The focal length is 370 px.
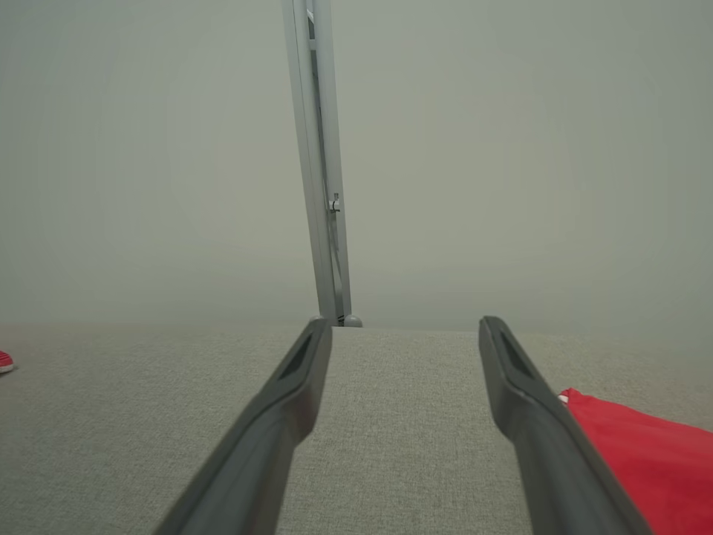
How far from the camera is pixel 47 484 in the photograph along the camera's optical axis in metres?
0.27

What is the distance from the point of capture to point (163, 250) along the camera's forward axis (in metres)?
0.85

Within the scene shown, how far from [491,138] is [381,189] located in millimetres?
213

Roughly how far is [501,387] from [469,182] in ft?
2.06

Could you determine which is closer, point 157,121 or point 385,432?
point 385,432

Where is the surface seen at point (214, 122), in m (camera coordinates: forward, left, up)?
(0.726, 0.259, 0.263)

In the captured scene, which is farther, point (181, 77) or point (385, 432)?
point (181, 77)

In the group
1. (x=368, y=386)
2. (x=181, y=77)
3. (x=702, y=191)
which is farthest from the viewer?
(x=181, y=77)

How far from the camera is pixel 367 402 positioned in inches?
13.01

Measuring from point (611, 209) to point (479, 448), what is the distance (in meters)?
0.54

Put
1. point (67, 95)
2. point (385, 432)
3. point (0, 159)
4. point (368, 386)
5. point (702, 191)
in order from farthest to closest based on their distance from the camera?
point (0, 159) → point (67, 95) → point (702, 191) → point (368, 386) → point (385, 432)

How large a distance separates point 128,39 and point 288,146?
333 mm

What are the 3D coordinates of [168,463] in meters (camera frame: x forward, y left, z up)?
(0.282, 0.143, -0.149)

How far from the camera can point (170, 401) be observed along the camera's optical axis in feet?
1.16

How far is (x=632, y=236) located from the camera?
607 millimetres

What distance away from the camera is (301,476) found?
10.17 inches

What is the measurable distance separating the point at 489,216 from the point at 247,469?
670mm

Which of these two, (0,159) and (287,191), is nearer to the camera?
(287,191)

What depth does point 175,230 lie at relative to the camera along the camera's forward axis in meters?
0.82

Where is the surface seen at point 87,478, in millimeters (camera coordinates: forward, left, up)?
(274, 198, -155)

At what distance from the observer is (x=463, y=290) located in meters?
0.72

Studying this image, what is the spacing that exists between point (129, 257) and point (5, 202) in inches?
12.36

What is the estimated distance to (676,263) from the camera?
0.60m
